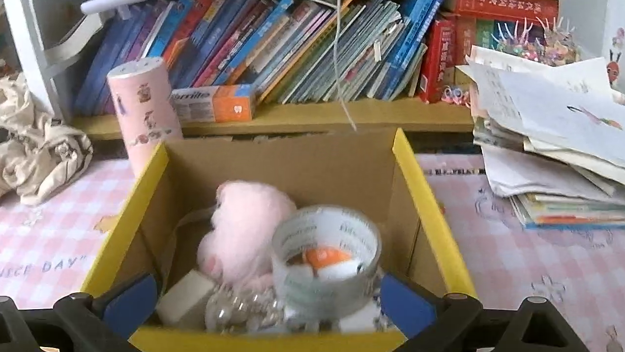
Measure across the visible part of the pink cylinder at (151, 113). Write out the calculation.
Actual size ≈ 7.8 cm
Opposite edges: (118, 123), (174, 108)
Size in pixels = √((174 - 118)² + (123 - 108)²) = 58 px
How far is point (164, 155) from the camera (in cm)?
36.2
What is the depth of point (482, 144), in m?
0.408
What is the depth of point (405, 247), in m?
0.318
